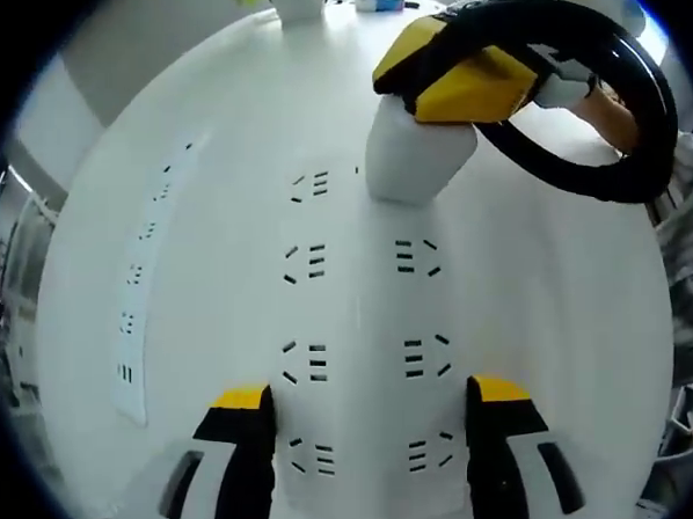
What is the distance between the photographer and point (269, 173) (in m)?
0.181

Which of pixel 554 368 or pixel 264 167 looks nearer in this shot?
pixel 554 368

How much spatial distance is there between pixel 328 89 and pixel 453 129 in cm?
21.7

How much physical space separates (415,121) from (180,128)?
33.1cm

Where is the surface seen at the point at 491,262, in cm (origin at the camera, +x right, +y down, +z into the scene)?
(9.3, 0.1, 13.8)

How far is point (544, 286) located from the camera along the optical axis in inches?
5.03

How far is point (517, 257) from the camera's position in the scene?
137mm

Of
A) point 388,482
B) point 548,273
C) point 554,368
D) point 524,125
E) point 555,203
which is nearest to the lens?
point 388,482

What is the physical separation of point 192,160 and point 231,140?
0.153 ft

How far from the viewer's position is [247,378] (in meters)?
0.124

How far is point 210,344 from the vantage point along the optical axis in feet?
0.440

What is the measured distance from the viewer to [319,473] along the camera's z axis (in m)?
0.084

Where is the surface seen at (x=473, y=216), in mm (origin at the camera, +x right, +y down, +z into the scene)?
(87, -31, 151)

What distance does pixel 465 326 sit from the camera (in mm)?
124

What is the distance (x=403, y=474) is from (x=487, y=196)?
0.611 ft

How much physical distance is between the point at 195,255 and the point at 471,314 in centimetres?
19.2

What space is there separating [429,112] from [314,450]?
14.4 centimetres

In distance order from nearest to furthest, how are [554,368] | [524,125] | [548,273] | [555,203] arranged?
[554,368] → [548,273] → [555,203] → [524,125]

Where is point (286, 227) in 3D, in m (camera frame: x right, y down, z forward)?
(-0.039, -0.021, 0.155)

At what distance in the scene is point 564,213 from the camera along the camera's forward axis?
147 millimetres

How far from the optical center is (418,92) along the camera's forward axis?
0.203 feet

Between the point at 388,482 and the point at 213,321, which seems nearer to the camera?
the point at 388,482

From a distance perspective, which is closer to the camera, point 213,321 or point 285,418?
point 285,418
